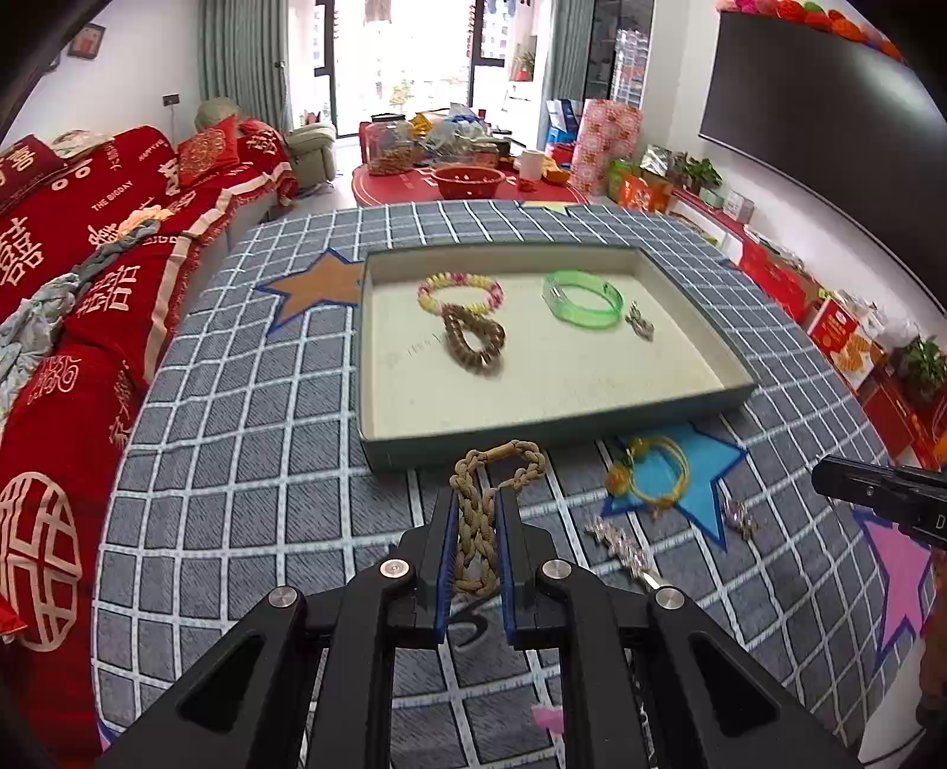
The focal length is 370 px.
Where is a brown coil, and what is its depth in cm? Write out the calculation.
Position in the image: (458, 319)
Opposite edges: (445, 328), (499, 352)
Size in pixels = √((499 - 445)² + (352 - 328)²) = 59 px
True size ≈ 4.3 cm
Depth = focal length × true size / size in pixels = 370 × 4.3 / 59 = 27.0 cm
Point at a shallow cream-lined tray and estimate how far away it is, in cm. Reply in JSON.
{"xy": [563, 380], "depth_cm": 25.2}
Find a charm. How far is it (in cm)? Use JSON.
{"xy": [643, 326], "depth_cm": 29.7}
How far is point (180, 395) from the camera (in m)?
0.23
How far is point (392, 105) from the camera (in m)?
3.17
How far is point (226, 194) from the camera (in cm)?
103.9
